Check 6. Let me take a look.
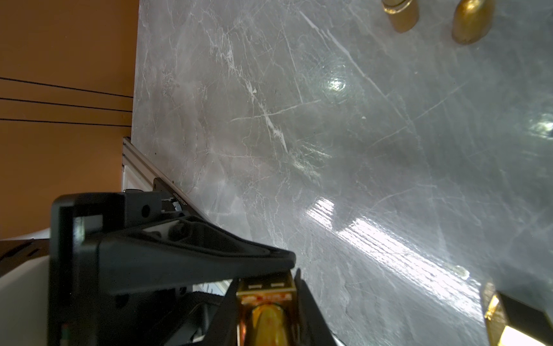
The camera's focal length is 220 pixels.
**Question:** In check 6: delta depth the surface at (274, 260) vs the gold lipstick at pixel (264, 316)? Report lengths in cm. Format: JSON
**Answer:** {"value_cm": 2.4}

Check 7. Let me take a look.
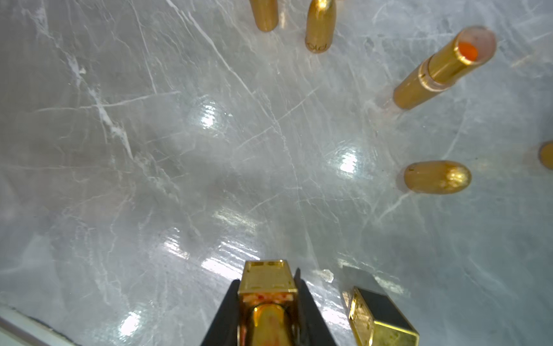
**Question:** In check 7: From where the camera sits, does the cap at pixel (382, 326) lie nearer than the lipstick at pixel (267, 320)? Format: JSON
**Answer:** {"value": false}

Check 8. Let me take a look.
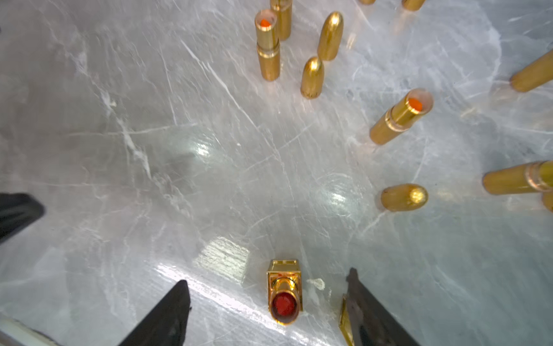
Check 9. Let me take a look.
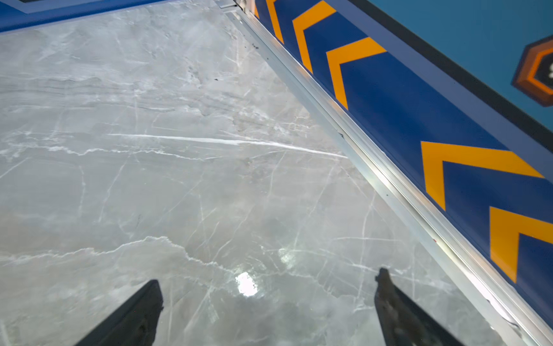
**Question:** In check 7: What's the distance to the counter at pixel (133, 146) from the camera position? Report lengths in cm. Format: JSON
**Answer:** {"value_cm": 17.1}

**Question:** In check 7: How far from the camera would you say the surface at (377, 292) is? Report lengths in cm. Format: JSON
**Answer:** {"value_cm": 15.1}

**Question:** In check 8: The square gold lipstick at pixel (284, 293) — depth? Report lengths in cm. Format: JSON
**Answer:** {"value_cm": 11.9}

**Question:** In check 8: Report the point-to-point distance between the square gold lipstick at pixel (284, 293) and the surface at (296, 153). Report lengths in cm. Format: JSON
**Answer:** {"value_cm": 10.9}

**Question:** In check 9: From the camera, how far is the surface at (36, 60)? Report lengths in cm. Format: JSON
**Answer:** {"value_cm": 23.2}

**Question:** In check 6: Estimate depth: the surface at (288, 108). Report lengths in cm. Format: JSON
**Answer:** {"value_cm": 24.1}

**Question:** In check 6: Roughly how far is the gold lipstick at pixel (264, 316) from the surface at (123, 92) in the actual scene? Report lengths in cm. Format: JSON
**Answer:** {"value_cm": 63.5}

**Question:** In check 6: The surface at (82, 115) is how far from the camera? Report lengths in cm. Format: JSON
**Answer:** {"value_cm": 48.3}

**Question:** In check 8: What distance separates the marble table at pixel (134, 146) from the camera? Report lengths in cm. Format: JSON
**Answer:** {"value_cm": 20.4}

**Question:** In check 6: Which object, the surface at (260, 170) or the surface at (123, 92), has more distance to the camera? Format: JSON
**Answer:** {"value": "surface at (123, 92)"}

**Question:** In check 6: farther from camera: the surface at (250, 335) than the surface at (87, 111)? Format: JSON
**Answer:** {"value": false}

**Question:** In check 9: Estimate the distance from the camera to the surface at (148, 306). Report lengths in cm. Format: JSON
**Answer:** {"value_cm": 8.4}

